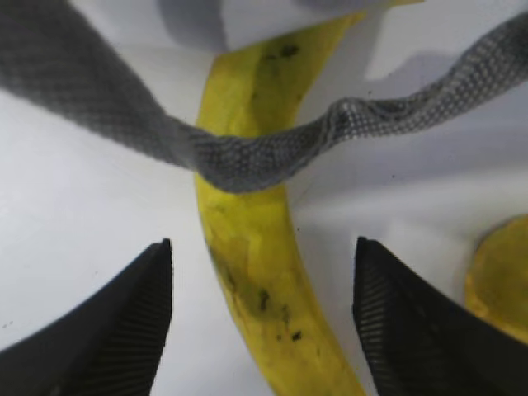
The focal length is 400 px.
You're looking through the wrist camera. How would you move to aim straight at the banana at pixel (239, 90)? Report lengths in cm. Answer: left by 0.7; up by 4.4
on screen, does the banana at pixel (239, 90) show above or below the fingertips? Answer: above
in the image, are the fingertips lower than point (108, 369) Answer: no
